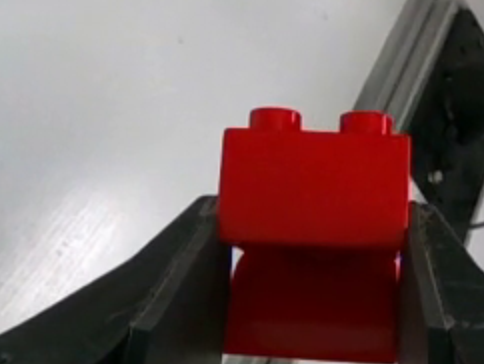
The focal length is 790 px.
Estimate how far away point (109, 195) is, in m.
0.40
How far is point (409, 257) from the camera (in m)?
0.12
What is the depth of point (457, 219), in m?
0.64
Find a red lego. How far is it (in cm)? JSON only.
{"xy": [313, 205], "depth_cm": 13.0}
